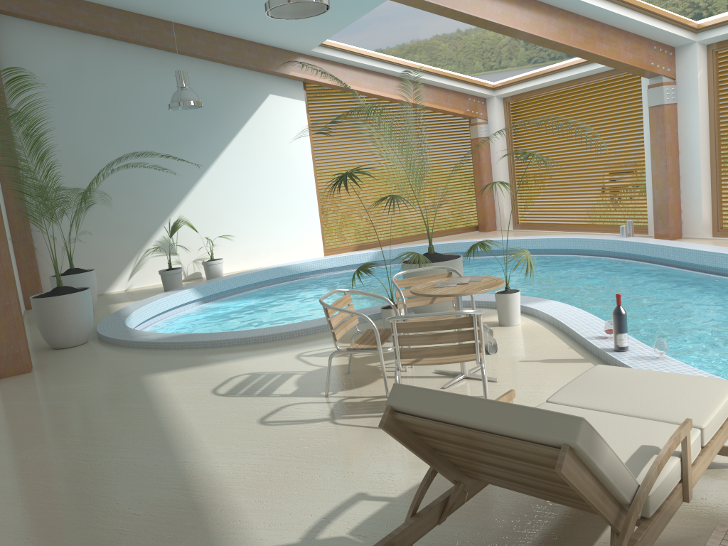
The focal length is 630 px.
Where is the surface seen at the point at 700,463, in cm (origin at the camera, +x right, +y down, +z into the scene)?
(134, 76, 252)

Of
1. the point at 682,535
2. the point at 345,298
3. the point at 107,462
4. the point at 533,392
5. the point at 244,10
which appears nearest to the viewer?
the point at 682,535

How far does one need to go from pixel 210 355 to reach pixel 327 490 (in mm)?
3345

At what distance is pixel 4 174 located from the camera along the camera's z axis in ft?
34.6

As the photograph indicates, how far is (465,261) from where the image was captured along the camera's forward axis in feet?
40.5

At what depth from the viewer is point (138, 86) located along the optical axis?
11.6 metres

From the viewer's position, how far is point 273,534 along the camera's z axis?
2.92 m

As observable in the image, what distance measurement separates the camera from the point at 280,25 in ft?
36.1

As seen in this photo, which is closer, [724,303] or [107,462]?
[107,462]

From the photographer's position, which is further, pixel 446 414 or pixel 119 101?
pixel 119 101

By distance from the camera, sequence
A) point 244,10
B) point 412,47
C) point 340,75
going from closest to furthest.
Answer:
point 244,10, point 340,75, point 412,47

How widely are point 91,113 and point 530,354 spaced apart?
9.44m

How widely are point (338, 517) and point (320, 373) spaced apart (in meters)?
2.33

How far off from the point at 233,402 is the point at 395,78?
10169 millimetres

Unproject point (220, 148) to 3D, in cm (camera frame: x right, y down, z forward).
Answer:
(-281, -243, 1233)

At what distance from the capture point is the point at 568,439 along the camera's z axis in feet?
5.66

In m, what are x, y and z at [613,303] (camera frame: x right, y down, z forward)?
(3.04, 0.37, 7.66)

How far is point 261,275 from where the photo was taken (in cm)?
1193

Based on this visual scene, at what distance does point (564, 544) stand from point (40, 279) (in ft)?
35.2

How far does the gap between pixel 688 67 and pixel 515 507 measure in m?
9.25

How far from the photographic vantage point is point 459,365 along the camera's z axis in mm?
5102

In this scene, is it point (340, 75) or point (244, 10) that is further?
point (340, 75)

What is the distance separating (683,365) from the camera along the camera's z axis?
14.1 feet
